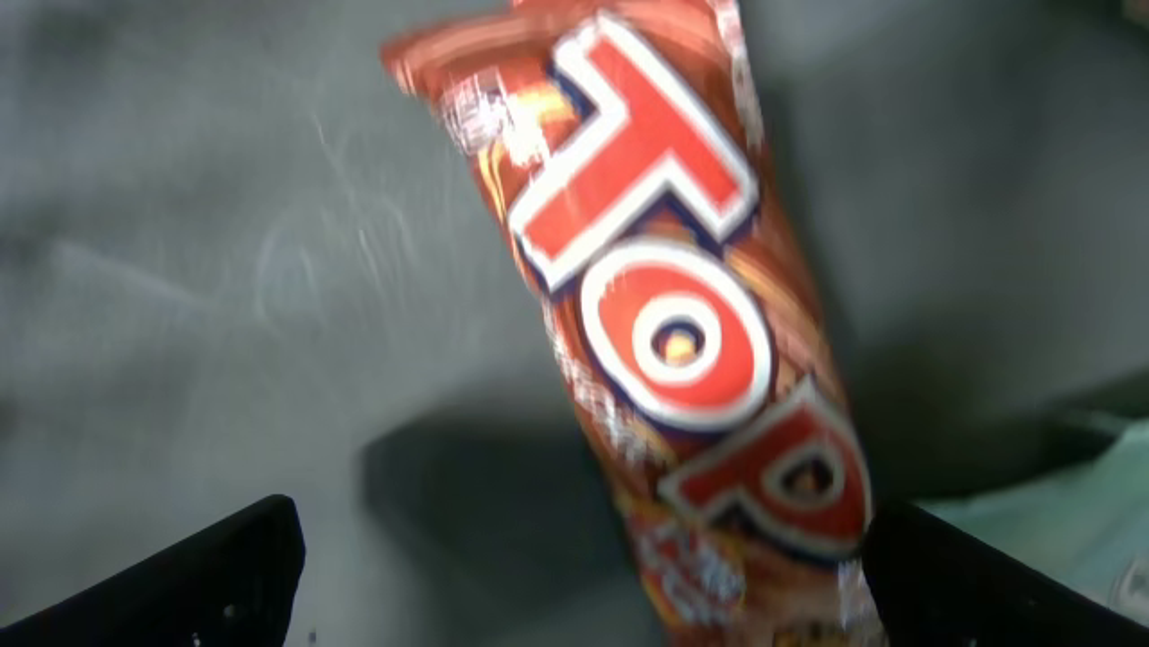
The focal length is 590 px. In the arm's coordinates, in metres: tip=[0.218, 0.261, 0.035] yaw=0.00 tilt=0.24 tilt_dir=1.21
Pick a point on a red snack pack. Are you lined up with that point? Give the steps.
Red snack pack: at (587, 92)
Where the gripper would land: (566, 481)
Offset right in the image ~ 0.001 m
Offset up in the image ~ 0.067 m
Image right, in the arm's axes = (cos(yaw), sin(yaw)) = (cos(0.00), sin(0.00)) = (1.000, 0.000)
Image up, in the arm's axes = (-sin(yaw), cos(yaw)) = (0.000, 1.000)
Move = offset right * image right + offset up * image up = 0.001 * (1.000, 0.000) + 0.067 * (0.000, 1.000) = (0.001, 0.067) m
New position = tip + move = (0.218, 0.261) + (0.001, 0.067) = (0.219, 0.328) m
Length of the move = sqrt(0.001**2 + 0.067**2) = 0.067 m
Lined up (within 0.02 m)? 0.067 >= 0.02, so no
